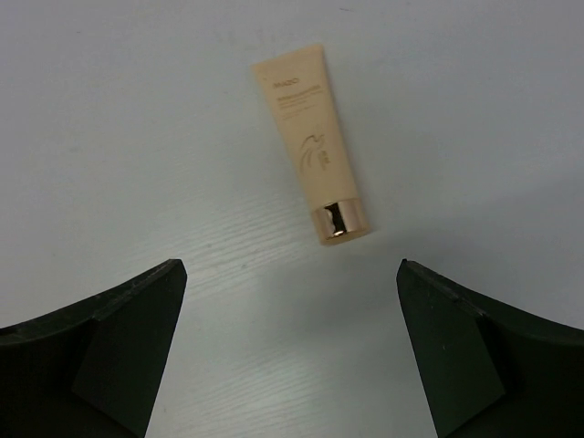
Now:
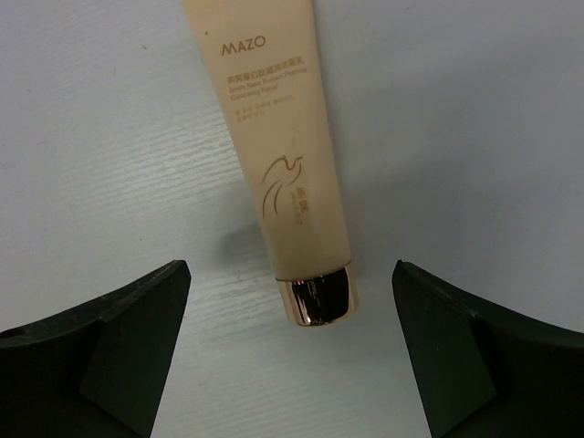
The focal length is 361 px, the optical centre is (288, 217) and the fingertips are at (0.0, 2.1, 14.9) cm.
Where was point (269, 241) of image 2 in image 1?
[304, 185]
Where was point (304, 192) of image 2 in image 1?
[326, 153]
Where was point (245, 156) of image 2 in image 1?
[289, 137]
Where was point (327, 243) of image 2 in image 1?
[343, 182]
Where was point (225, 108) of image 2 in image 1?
[276, 114]
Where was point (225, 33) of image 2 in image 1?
[275, 78]
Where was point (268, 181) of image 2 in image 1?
[304, 149]
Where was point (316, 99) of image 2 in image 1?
[329, 106]
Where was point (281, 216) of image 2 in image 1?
[312, 168]
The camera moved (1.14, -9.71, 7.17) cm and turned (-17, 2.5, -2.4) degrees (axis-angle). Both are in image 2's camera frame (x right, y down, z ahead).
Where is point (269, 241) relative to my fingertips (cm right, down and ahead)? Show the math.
In image 1: (304, 185)
Lens distortion: small
With the camera's turn undone = (304, 185) rotated by (17, -2.5, 2.4) degrees = (293, 71)
Shift in y = 71 - 241 = -170 px
Pixels from centre = 71 - 217 = -146 px
Depth = (focal length × move down - pixels from centre × move ahead) / shift = (361 × (-9.71) - (-146) × 7.17) / (-170) = (-3505.31 - (-1046.82)) / (-170) = -2458.49 / (-170) = 14.5 cm
Right of the camera = (x - centre x) × depth / focal length = (269 - 288) × 14.5 / 361 = -0.8 cm
Down from the camera = (y - centre y) × depth / focal length = (241 - 217) × 14.5 / 361 = 1.0 cm
From the fingertips = (right, down, depth) - fingertips = (-0.8, 1.0, 14.5) - (0.0, 2.1, 14.9) = (-0.8, -1.1, -0.4) cm
Would the fingertips close on that exact spot? maybe
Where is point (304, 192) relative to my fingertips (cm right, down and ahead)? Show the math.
In image 1: (326, 153)
Lens distortion: small
With the camera's turn undone = (326, 153) rotated by (17, -2.5, 2.4) degrees = (318, 35)
Shift in y = 35 - 192 = -157 px
Pixels from centre = 35 - 217 = -182 px
Depth = (focal length × move down - pixels from centre × move ahead) / shift = (361 × (-9.71) - (-182) × 7.17) / (-157) = (-3505.31 - (-1304.94)) / (-157) = -2200.37 / (-157) = 14.0 cm
Right of the camera = (x - centre x) × depth / focal length = (304 - 288) × 14.0 / 361 = 0.6 cm
Down from the camera = (y - centre y) × depth / focal length = (192 - 217) × 14.0 / 361 = -1.0 cm
From the fingertips = (right, down, depth) - fingertips = (0.6, -1.0, 14.0) - (0.0, 2.1, 14.9) = (0.6, -3.1, -0.9) cm
Would the fingertips close on that exact spot? no
